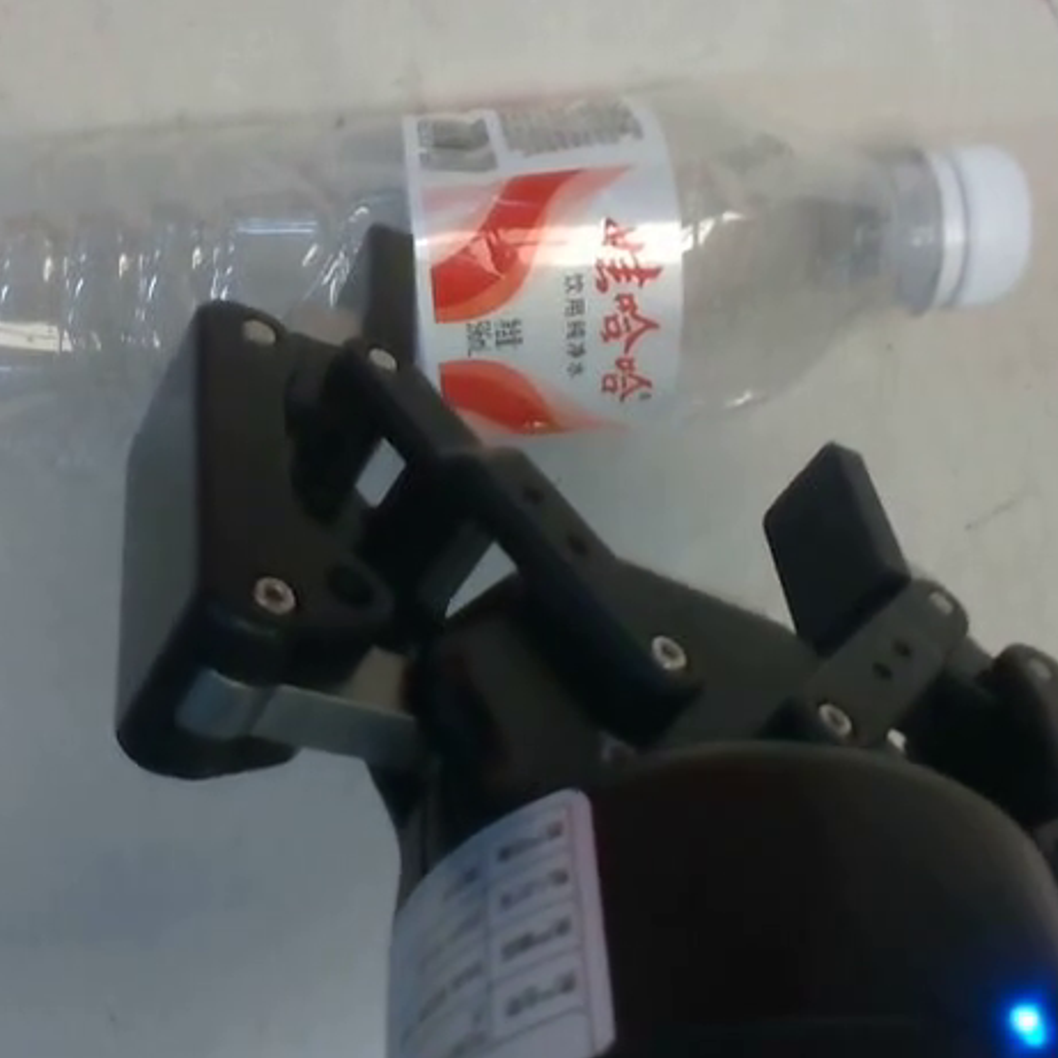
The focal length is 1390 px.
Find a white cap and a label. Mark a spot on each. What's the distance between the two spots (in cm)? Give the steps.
White cap: pixel (985, 182), depth ≈ 27.2 cm
Label: pixel (547, 212), depth ≈ 25.1 cm
Offset in the image plane ≈ 8.7 cm
Depth offset = 27.2 − 25.1 = 2.1 cm
Total distance = √(offset in the image plane² + depth offset²) = √(8.7² + 2.1²) = 8.9 cm
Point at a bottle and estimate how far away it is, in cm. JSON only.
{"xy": [639, 258], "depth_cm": 25.2}
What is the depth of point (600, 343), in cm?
25.9
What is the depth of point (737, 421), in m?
0.35
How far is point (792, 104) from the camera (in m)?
0.30
